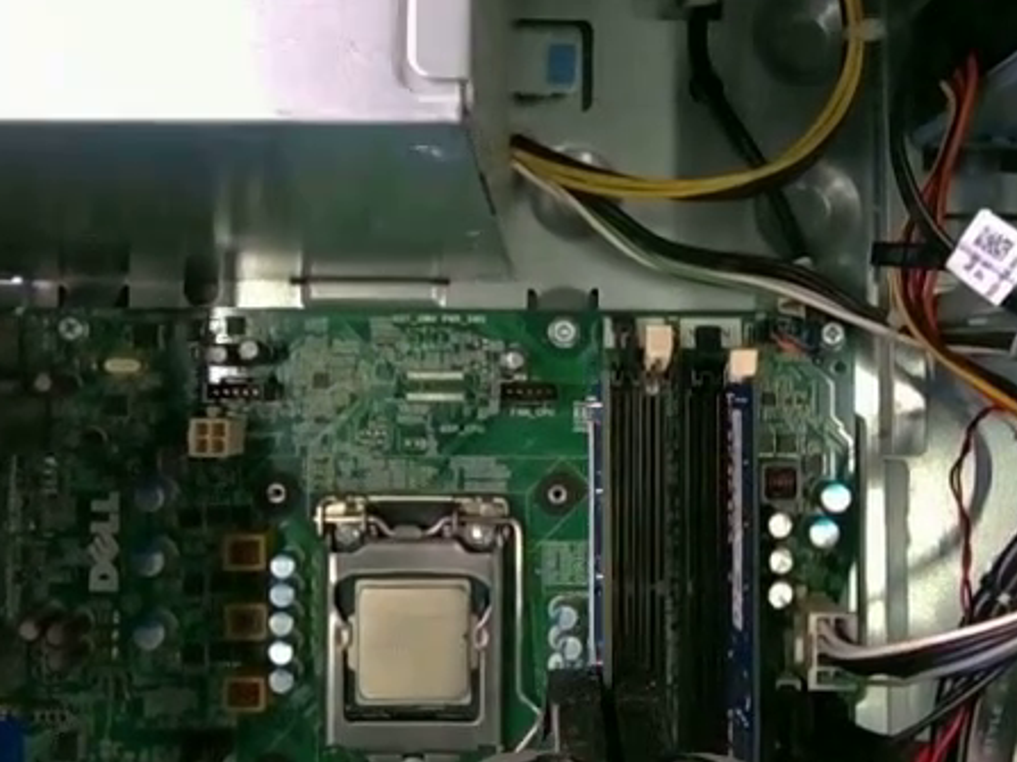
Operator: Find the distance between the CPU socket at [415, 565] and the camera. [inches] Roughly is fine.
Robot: Estimated at 9 inches.
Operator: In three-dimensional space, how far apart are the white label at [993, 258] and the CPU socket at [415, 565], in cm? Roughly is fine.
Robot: The distance is about 15 centimeters.
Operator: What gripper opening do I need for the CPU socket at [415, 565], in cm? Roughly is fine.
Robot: I'd put it at 5 centimeters.
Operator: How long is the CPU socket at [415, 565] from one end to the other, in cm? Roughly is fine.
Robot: around 7 centimeters
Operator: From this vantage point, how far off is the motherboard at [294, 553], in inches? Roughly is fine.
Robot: 9 inches, roughly.
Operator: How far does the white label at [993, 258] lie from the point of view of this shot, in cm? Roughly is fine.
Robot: The depth is 17 centimeters.
